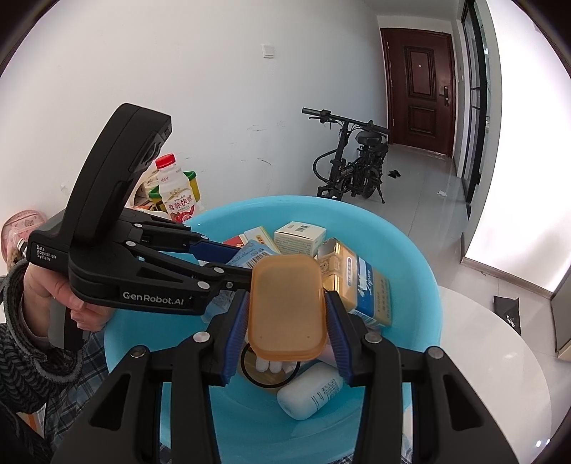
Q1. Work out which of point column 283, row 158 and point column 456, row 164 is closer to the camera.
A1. point column 283, row 158

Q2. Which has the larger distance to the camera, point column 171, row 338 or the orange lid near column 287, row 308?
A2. point column 171, row 338

